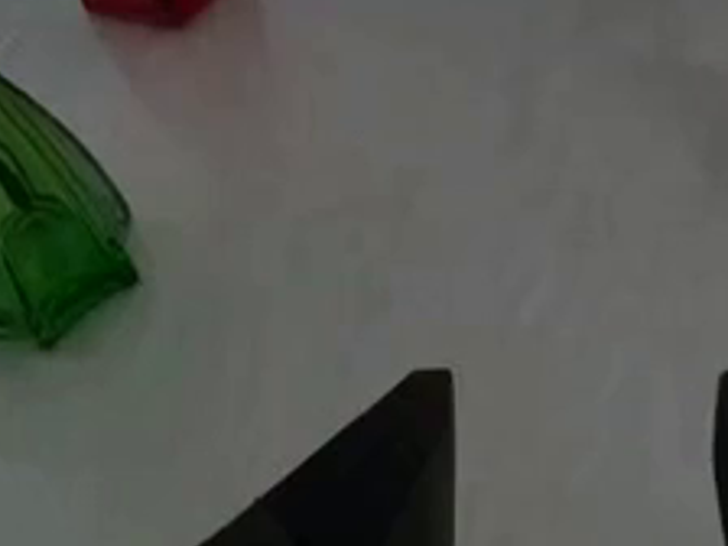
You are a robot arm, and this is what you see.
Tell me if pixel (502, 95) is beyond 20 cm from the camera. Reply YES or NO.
YES
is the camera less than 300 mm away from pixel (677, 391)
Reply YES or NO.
YES
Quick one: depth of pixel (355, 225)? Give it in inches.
Approximately 12.9 in
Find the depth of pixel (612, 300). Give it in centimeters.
Approximately 28.5 cm
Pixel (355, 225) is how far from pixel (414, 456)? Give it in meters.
Approximately 0.247 m
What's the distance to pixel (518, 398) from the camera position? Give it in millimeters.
Approximately 271 mm
